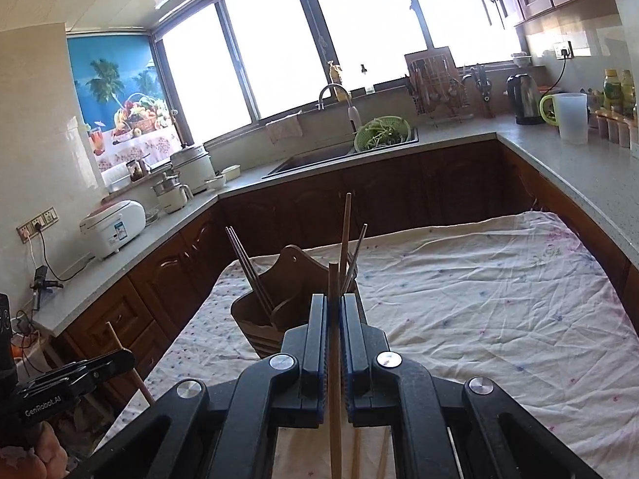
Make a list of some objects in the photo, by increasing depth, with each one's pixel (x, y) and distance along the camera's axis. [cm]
clear plastic pitcher: [568, 112], 68.8 cm
electric kettle: [524, 94], 101.7 cm
white rice cooker: [110, 227], 112.2 cm
green vegetable basket: [386, 131], 147.7 cm
electric kettle: [172, 195], 152.4 cm
yellow bottle: [335, 70], 166.8 cm
kitchen sink: [331, 153], 169.6 cm
white bowl: [218, 182], 170.8 cm
white rice cooker: [193, 166], 176.7 cm
white bowl: [230, 173], 182.7 cm

